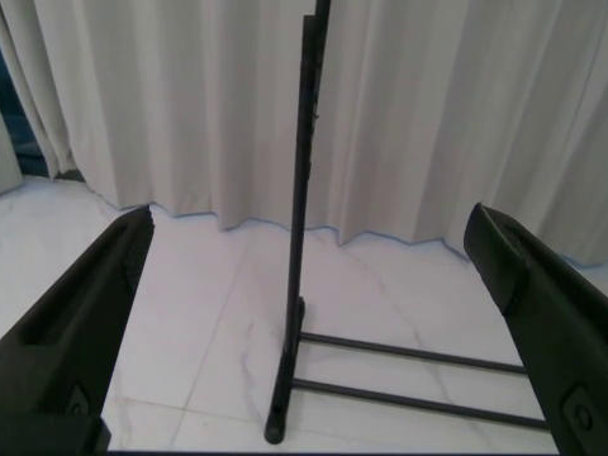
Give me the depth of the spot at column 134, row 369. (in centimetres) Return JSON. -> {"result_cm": 92}
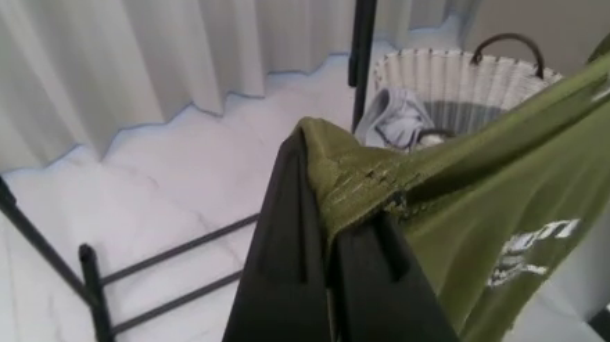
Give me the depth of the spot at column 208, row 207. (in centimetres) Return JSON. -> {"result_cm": 131}
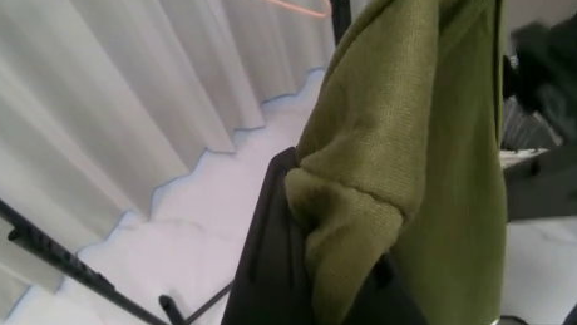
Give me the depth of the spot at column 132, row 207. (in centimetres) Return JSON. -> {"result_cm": 147}
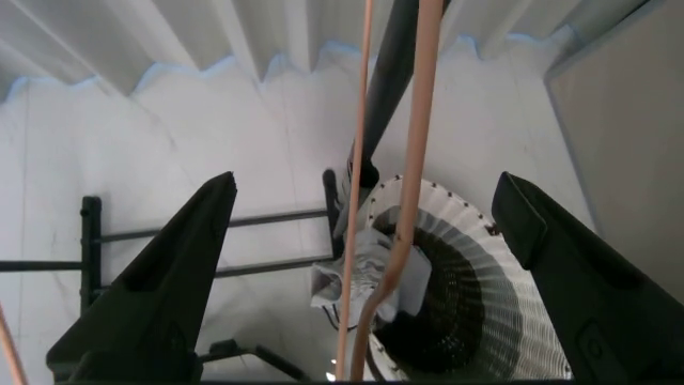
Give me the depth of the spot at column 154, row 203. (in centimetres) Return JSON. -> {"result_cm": 105}
